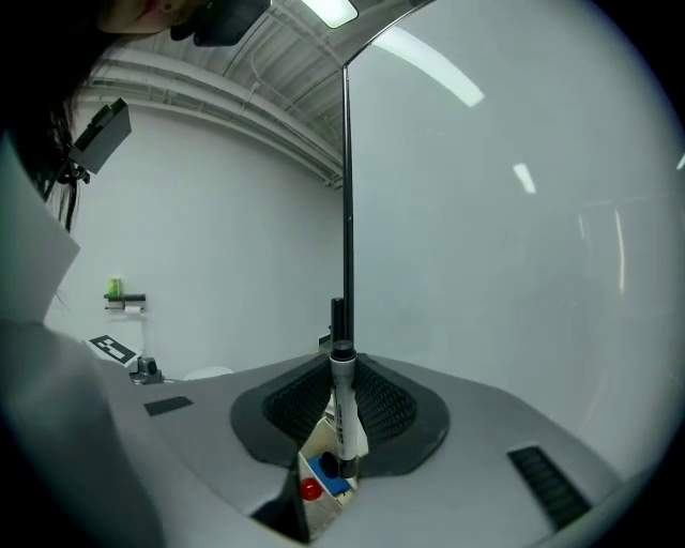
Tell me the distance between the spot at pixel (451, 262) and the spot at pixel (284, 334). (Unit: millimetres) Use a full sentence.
A string stretched from the spot at pixel (451, 262) to the spot at pixel (284, 334) would measure 1734 mm.
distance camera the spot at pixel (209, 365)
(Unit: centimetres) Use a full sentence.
Along the camera's viewing axis, the spot at pixel (209, 365) is 95.9 cm out.
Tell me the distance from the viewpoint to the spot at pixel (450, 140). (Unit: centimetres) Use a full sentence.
From the viewpoint of this photo, the spot at pixel (450, 140) is 11.1 cm away.
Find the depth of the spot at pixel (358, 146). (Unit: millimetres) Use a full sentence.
The spot at pixel (358, 146) appears at a camera distance of 213 mm.
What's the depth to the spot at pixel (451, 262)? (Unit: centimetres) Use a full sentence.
From the viewpoint of this photo, the spot at pixel (451, 262) is 12.3 cm away.
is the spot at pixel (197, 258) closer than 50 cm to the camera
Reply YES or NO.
NO.
